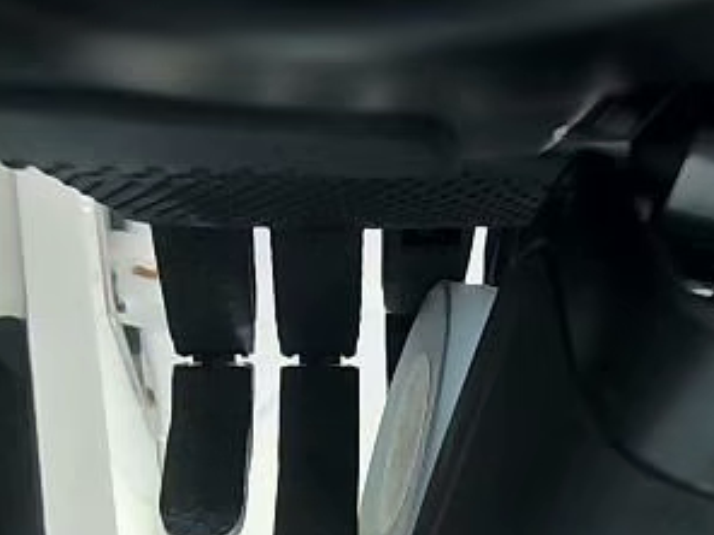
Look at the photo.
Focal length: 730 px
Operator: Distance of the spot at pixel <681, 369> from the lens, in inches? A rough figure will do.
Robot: It's 2 inches away.
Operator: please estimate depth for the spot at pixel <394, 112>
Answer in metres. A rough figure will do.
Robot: Close to 0.06 metres.
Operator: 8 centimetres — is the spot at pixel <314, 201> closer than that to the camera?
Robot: no
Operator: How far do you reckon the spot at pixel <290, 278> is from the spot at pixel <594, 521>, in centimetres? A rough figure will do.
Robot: About 8 centimetres.
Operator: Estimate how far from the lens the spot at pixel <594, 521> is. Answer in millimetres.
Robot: 60 millimetres or so.
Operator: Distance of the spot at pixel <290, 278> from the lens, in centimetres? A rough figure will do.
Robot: The spot at pixel <290, 278> sits about 14 centimetres away.
